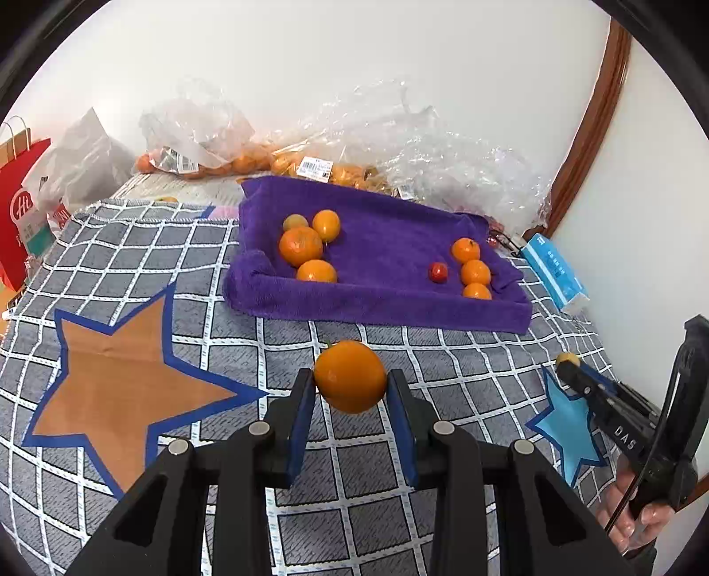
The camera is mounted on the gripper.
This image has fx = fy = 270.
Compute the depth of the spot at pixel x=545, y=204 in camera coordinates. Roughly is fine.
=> approx. 48 cm
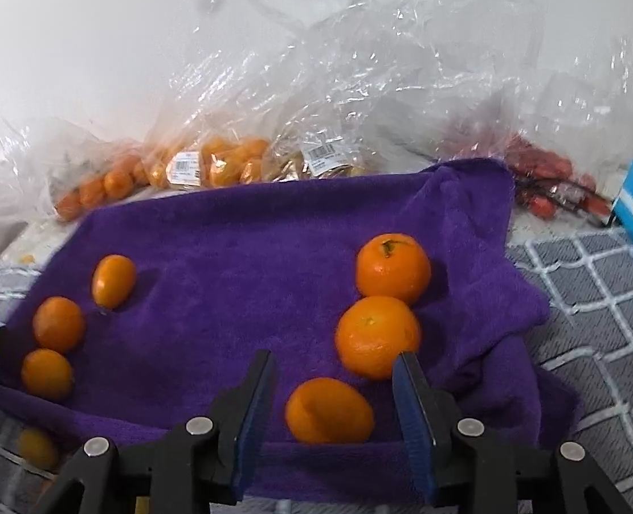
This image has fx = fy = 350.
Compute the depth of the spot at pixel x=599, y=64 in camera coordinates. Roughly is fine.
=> approx. 24 cm
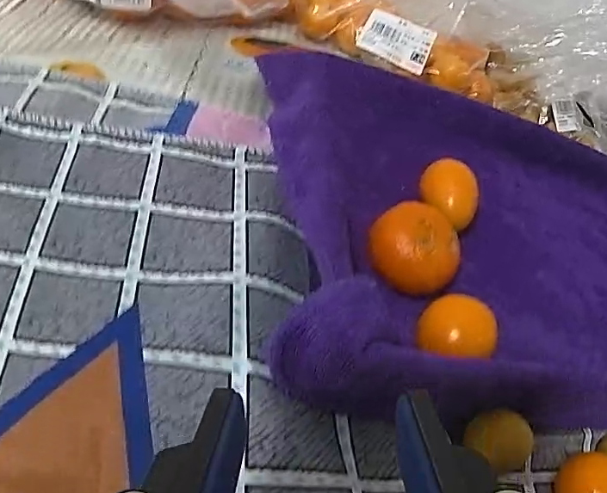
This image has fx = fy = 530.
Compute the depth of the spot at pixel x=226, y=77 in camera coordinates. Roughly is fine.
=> approx. 32 cm
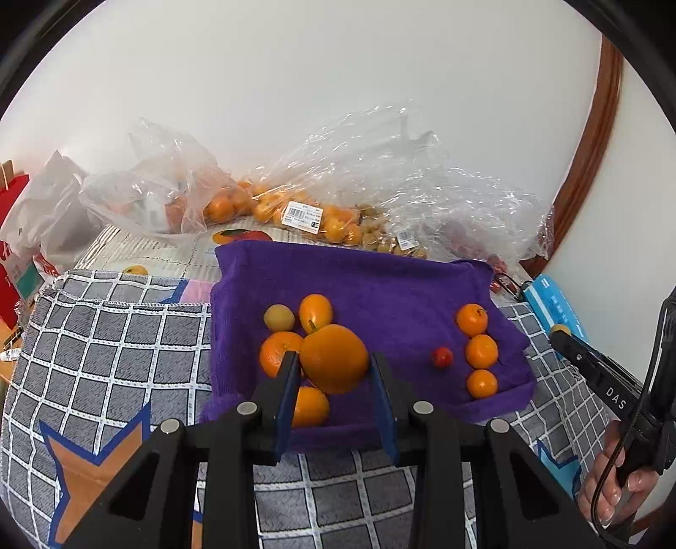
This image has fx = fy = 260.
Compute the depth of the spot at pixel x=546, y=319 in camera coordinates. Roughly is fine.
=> approx. 35 cm
